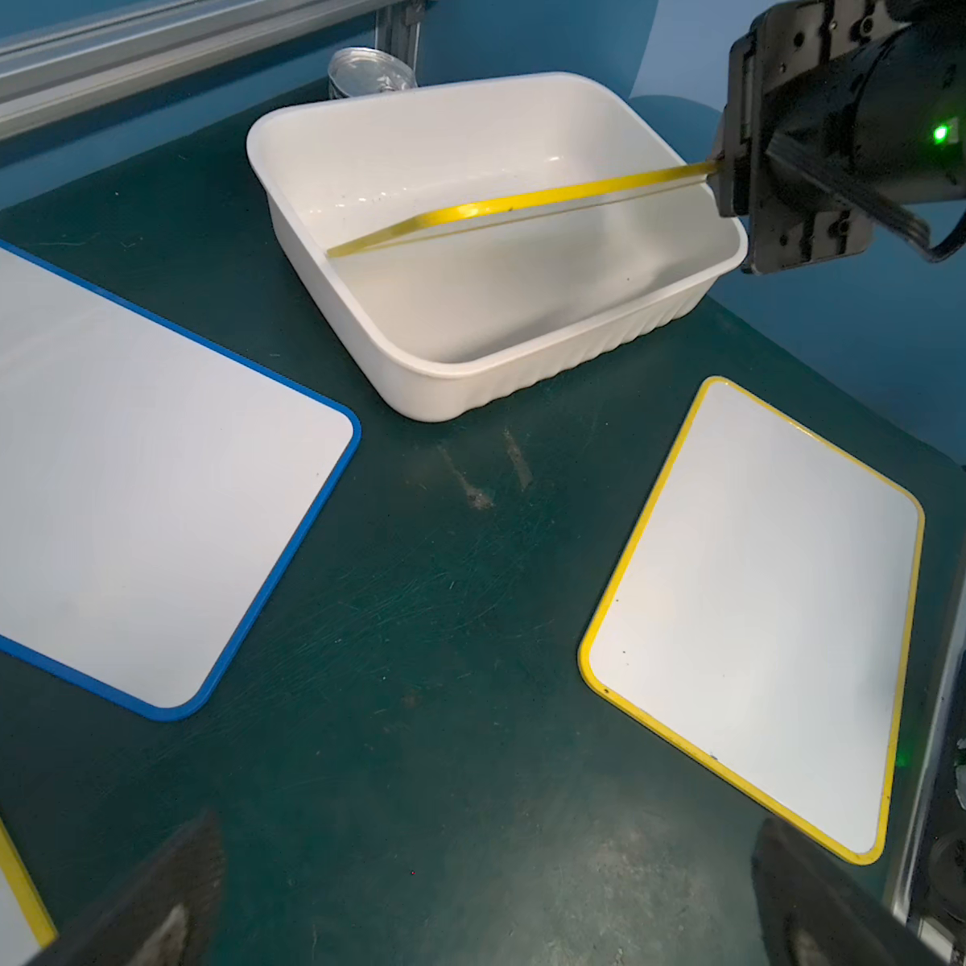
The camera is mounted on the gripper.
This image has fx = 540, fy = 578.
to point at the box near (447, 393) how must the gripper move in left right and up down
A) left: 2 cm, up: 0 cm B) right: 2 cm, up: 0 cm
A
What's the approach distance from the fingertips to the box near (447, 393)?
A) 217 cm B) 27 cm C) 54 cm D) 108 cm
B
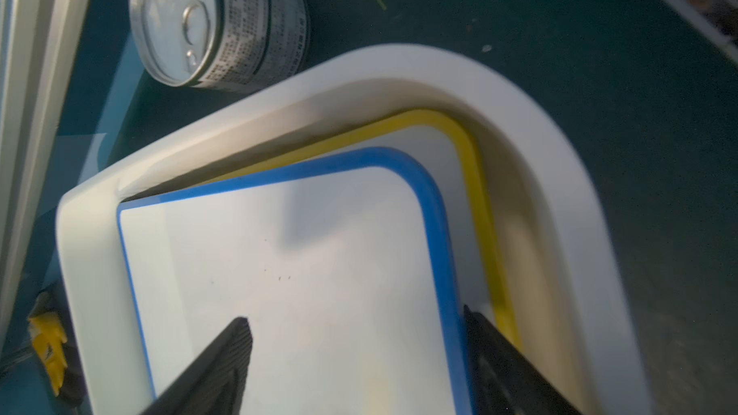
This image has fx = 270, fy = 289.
to point at the silver can near (217, 22) how must the gripper move in left right and up down
A) right: 6 cm, down: 9 cm B) left: 6 cm, down: 9 cm C) right: 6 cm, up: 9 cm D) left: 6 cm, up: 9 cm
D
What's the approach distance from the fingertips to the whiteboard near (296, 266)?
A) 3 cm B) 2 cm
A
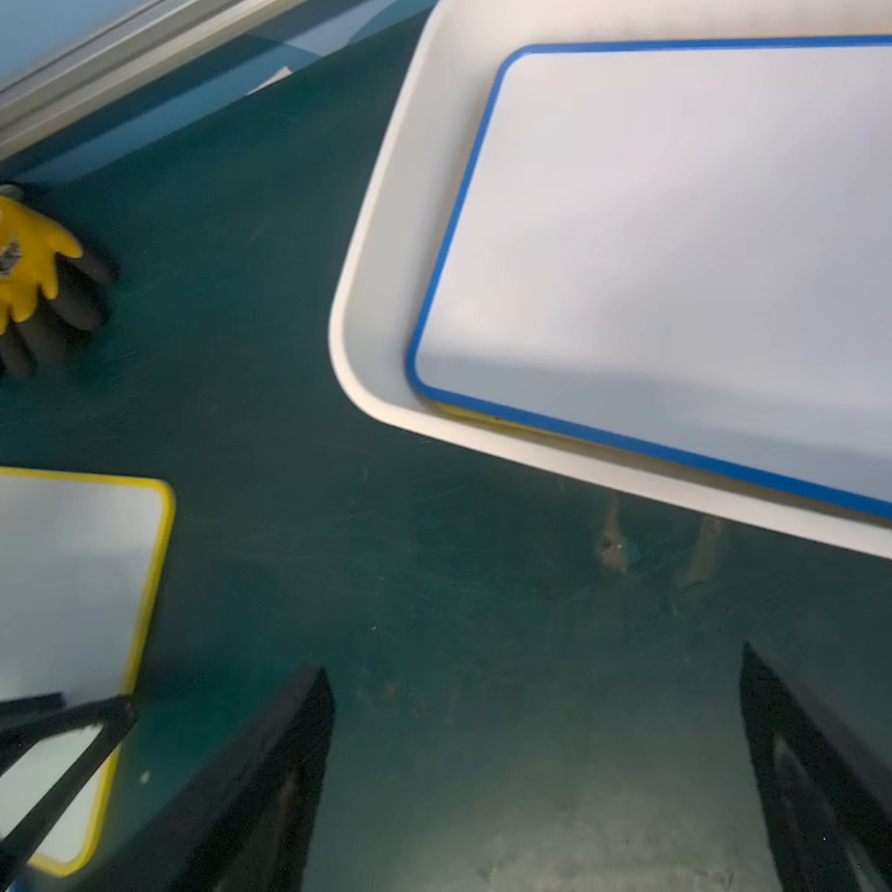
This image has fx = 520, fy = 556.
to point at the storage box near (378, 206) how must the gripper move in left right and up down
A) right: 8 cm, down: 5 cm B) left: 8 cm, up: 5 cm C) right: 8 cm, up: 5 cm D) left: 8 cm, down: 5 cm
B
What's the approach distance from the fingertips to the storage box near (378, 206)?
A) 23 cm B) 13 cm
A
